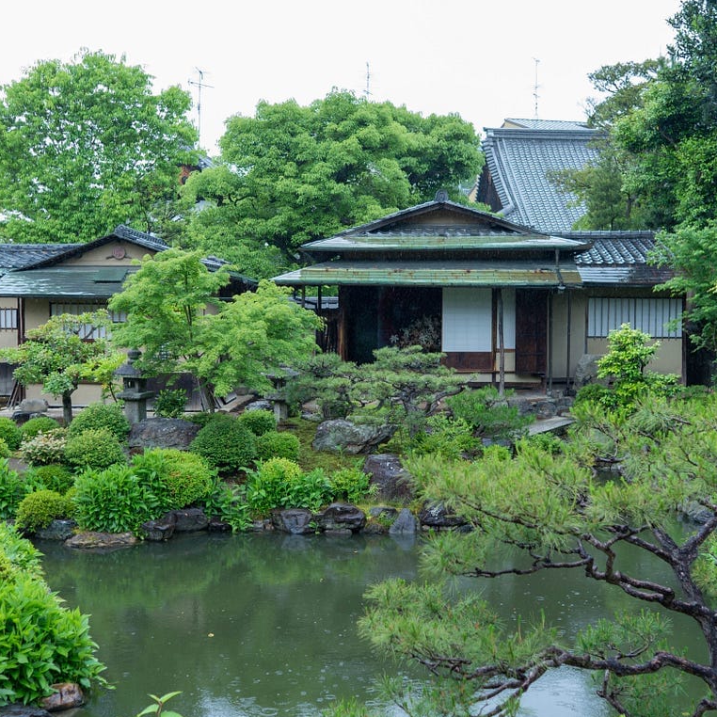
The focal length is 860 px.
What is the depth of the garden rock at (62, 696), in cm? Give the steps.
Opposite edges: (40, 705), (84, 694)
True size ≈ 36.5 cm
Apparent size = √((84 - 40)² + (705 - 694)²) = 45 px
Distance = focal length · true size / apparent size = 860 · 36.5 / 45 = 697.6 cm
